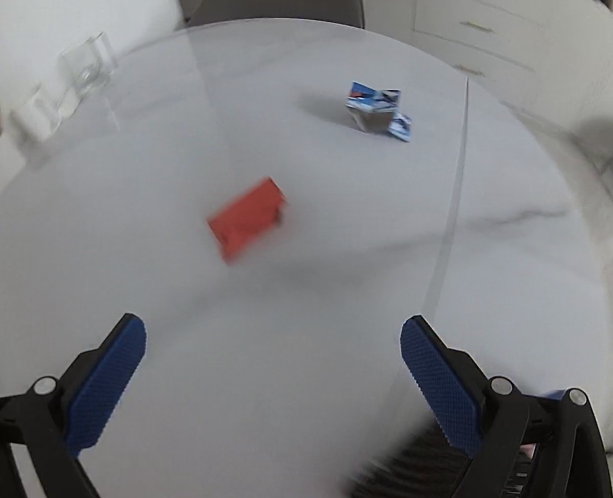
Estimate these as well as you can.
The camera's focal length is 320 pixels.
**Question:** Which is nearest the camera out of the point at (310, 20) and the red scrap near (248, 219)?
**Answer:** The red scrap near (248, 219).

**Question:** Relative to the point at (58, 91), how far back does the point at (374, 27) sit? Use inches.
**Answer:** 42.3 in.

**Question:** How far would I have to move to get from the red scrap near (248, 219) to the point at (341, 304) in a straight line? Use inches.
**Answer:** 4.3 in.

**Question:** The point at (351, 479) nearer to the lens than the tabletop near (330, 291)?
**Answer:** Yes.

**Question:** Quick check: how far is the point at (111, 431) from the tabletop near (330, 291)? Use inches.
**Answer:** 9.1 in.

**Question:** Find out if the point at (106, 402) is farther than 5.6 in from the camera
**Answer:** No.

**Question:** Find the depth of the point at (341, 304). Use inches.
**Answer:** 10.2 in.

